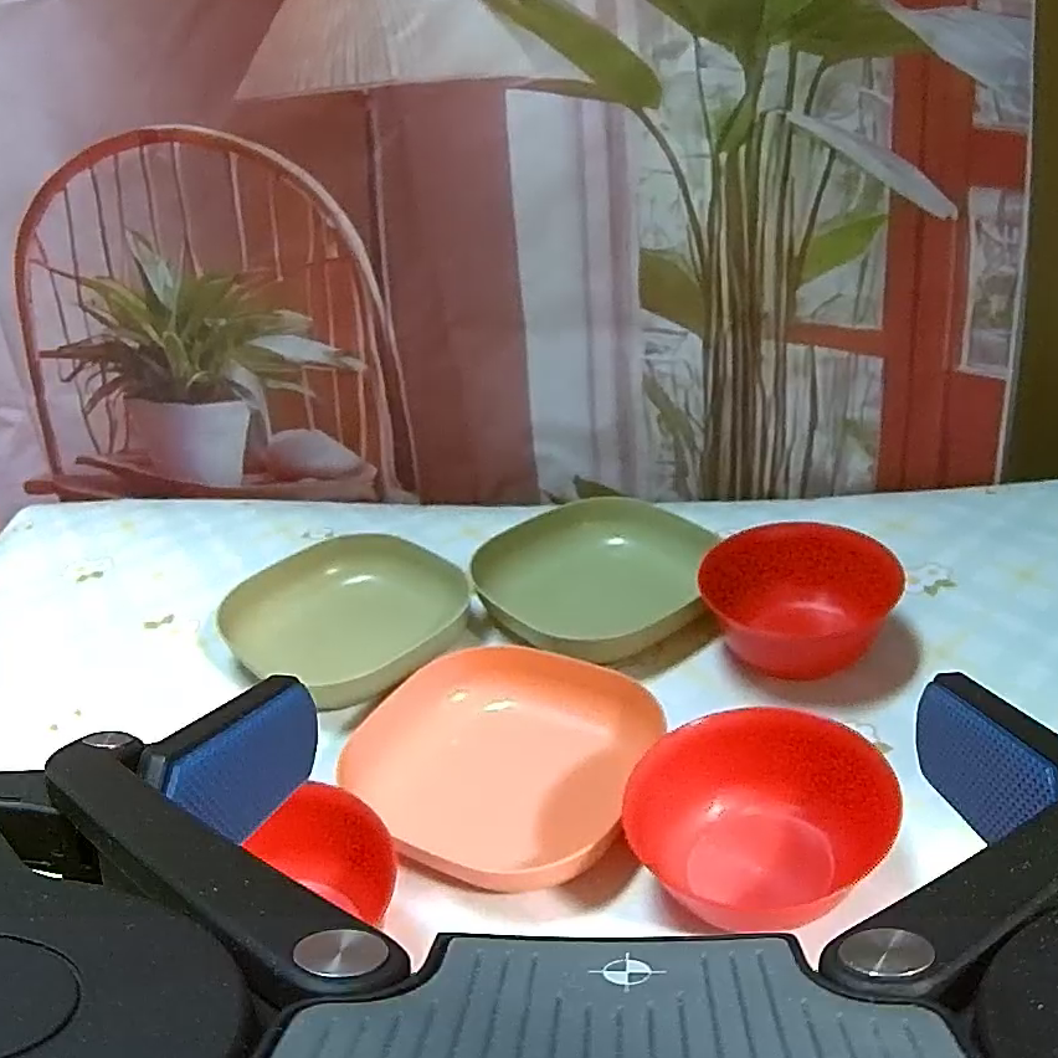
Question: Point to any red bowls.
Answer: (804, 596)

